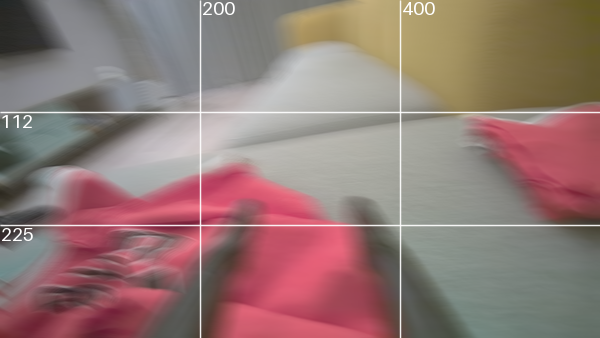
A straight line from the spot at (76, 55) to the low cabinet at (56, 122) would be 0.94 m long.
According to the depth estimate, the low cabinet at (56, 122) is 1.78 m from the camera.
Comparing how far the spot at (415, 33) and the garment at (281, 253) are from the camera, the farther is the spot at (415, 33).
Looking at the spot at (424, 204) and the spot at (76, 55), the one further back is the spot at (76, 55).
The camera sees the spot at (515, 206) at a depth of 0.18 m.
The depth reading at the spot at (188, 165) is 0.39 m.
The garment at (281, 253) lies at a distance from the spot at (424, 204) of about 0.13 m.
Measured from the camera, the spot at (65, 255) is 0.21 m away.
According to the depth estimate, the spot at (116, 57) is 2.65 m from the camera.
